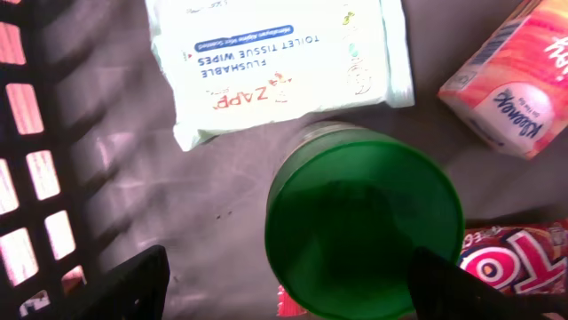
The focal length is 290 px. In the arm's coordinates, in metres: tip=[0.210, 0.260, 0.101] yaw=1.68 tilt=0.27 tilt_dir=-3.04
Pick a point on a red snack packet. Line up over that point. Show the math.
Red snack packet: at (513, 256)
Spot straight below the gripper: (283, 262)
Offset right in the image ~ 0.127 m
Offset up in the image ~ -0.028 m (as if seen from straight overhead; perspective puts the point's pixel above the landing spot)
Image right, in the arm's axes = (cos(yaw), sin(yaw)) = (cos(1.68), sin(1.68)) = (-0.109, 0.994)
Image up, in the arm's axes = (-sin(yaw), cos(yaw)) = (-0.994, -0.109)
Move = offset right * image right + offset up * image up = 0.127 * (-0.109, 0.994) + (-0.028) * (-0.994, -0.109) = (0.014, 0.129) m
Goal = tip + move = (0.210, 0.260) + (0.014, 0.129) = (0.224, 0.389) m
Distance to move = sqrt(0.014**2 + 0.129**2) = 0.130 m
Lined up before the move (within 0.02 m)? 0.130 >= 0.02, so no
